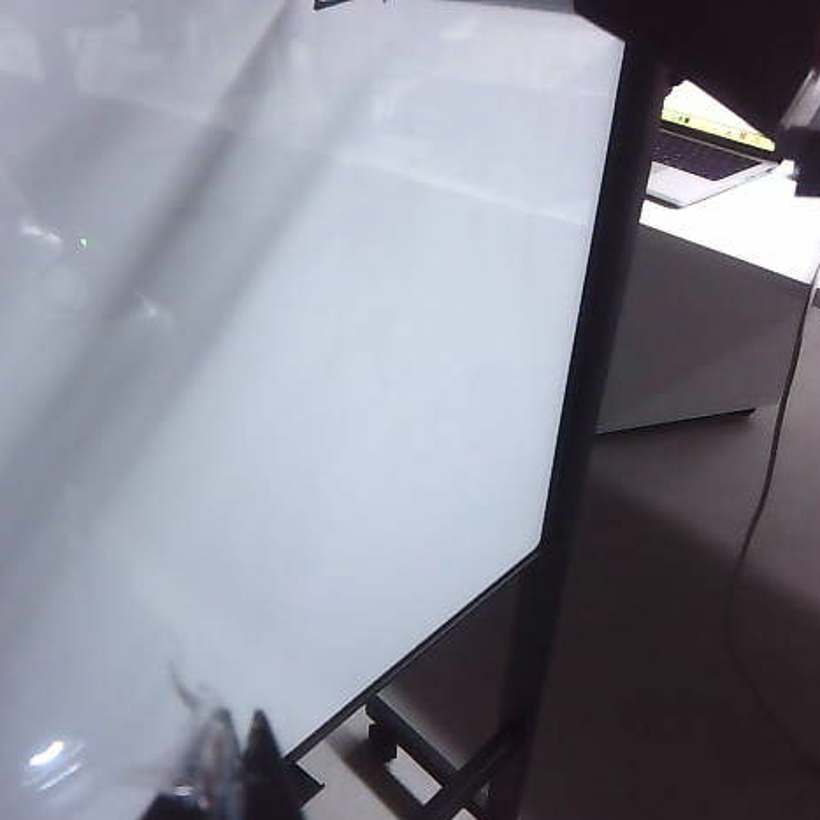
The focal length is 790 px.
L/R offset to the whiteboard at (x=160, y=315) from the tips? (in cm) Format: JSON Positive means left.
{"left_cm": 6.0}
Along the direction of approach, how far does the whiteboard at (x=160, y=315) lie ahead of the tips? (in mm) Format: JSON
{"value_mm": 260}
